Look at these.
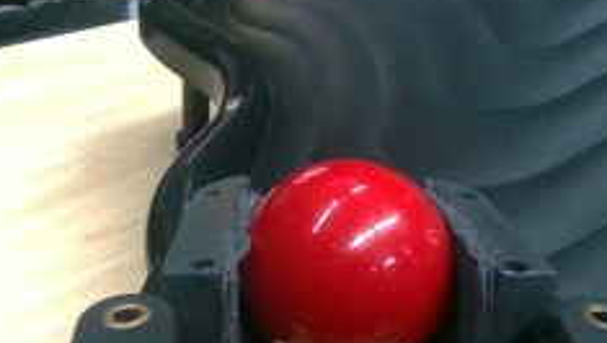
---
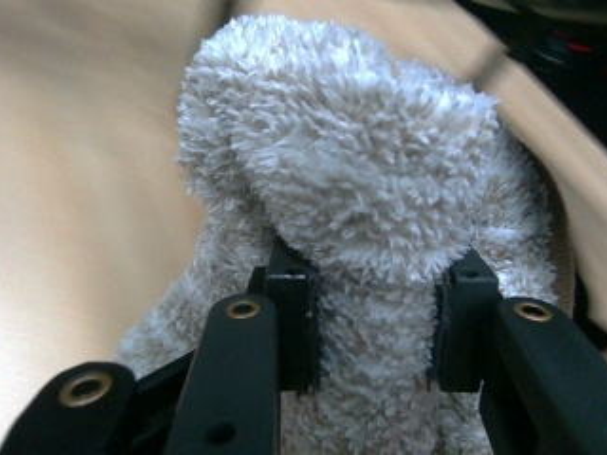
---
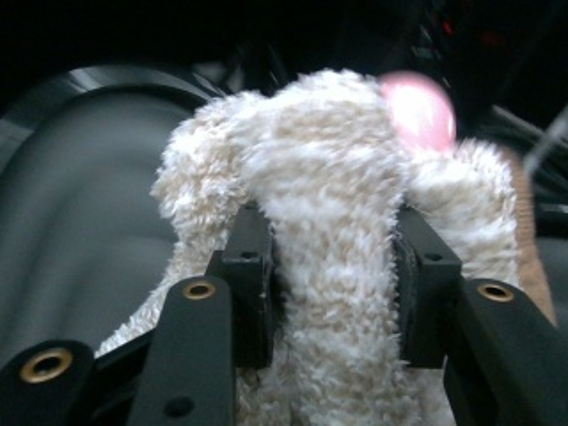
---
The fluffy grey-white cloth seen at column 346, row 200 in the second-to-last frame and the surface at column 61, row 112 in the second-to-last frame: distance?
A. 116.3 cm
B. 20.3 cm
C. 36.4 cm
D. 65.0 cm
B. 20.3 cm

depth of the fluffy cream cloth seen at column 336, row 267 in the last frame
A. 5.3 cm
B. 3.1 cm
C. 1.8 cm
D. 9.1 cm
D. 9.1 cm

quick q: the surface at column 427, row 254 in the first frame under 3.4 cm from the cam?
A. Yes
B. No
B. No

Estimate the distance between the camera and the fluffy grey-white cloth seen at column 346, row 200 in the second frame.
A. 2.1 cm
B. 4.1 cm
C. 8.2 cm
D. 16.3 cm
C. 8.2 cm

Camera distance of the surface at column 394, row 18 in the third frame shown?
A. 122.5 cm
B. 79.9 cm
A. 122.5 cm

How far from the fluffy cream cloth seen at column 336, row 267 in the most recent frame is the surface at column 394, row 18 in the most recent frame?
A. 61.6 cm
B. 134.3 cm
B. 134.3 cm

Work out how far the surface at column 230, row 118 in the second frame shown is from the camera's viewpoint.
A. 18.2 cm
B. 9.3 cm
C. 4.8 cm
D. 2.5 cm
B. 9.3 cm

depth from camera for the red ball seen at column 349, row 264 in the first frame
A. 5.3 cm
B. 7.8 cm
B. 7.8 cm

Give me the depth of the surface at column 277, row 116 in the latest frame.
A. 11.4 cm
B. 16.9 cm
A. 11.4 cm

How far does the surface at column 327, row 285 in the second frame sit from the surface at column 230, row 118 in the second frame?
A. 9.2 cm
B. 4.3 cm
B. 4.3 cm

